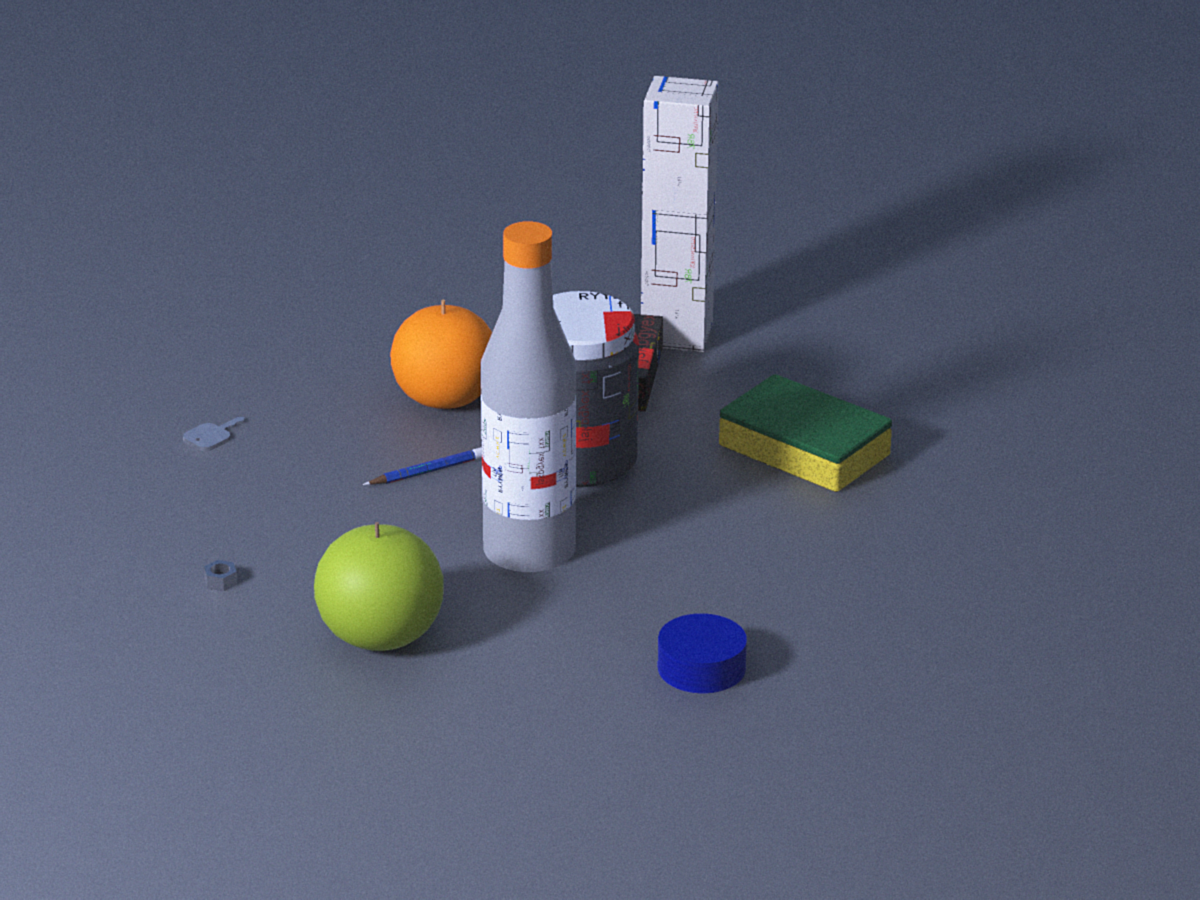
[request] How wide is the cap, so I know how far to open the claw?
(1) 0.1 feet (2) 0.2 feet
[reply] 2
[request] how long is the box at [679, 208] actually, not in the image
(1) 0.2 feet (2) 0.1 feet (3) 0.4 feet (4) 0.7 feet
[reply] 4
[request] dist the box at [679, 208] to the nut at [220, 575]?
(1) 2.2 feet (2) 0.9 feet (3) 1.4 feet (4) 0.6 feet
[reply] 3
